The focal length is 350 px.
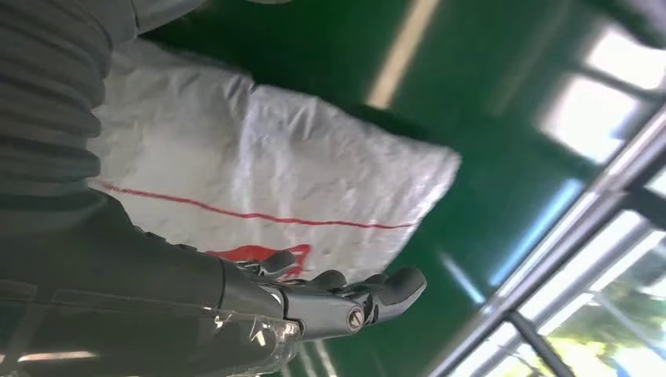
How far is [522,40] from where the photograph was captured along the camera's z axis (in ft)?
1.131

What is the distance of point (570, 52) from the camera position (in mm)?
364

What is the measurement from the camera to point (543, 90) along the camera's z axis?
392mm

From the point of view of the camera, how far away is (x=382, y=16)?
0.299m

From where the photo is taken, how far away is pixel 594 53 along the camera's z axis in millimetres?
372

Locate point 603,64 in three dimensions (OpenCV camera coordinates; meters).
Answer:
(0.298, -0.136, 0.383)

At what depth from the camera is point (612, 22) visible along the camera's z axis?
0.351 m

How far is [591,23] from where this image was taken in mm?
347

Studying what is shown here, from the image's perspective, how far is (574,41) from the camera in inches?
14.05

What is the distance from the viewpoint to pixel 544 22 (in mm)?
337

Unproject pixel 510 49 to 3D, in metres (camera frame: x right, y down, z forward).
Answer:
(0.178, -0.138, 0.348)
